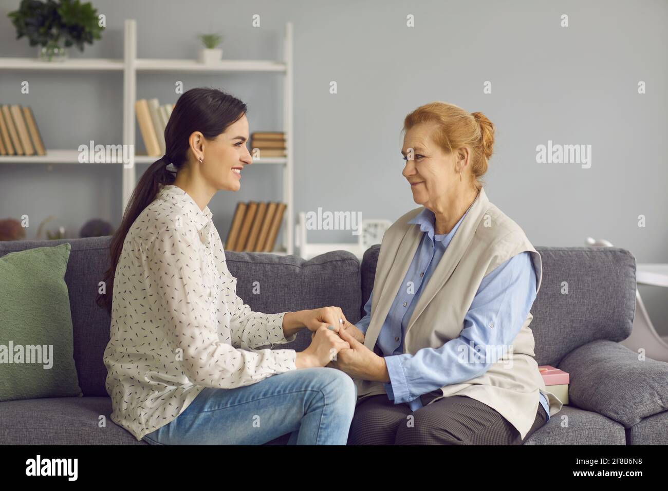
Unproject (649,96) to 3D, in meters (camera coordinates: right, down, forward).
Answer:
(1.81, -0.85, 3.89)

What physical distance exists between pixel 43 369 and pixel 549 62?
3.17 m

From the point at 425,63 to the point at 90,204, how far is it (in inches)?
80.7

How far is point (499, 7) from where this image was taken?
152 inches

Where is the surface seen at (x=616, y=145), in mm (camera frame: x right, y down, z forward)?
(1619, -576, 3893)

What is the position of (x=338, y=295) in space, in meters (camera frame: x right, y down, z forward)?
(0.01, 0.15, 2.05)

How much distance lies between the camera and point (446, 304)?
1686mm

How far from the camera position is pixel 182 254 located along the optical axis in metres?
1.41

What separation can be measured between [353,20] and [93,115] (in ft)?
5.09

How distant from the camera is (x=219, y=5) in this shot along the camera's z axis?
3.80 m

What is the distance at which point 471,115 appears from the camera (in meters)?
1.84

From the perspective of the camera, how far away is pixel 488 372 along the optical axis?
1664 millimetres

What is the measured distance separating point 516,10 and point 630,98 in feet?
2.72

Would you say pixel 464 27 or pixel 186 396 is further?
pixel 464 27

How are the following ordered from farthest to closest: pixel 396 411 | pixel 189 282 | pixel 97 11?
pixel 97 11 > pixel 396 411 > pixel 189 282

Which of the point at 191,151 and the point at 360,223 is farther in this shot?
the point at 360,223

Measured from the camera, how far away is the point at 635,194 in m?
3.90

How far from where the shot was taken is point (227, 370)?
139cm

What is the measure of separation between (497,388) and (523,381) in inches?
3.5

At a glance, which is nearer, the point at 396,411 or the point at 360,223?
the point at 396,411

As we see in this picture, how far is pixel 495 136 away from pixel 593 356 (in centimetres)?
215

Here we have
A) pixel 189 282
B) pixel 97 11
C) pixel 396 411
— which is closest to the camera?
pixel 189 282

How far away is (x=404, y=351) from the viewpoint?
173cm
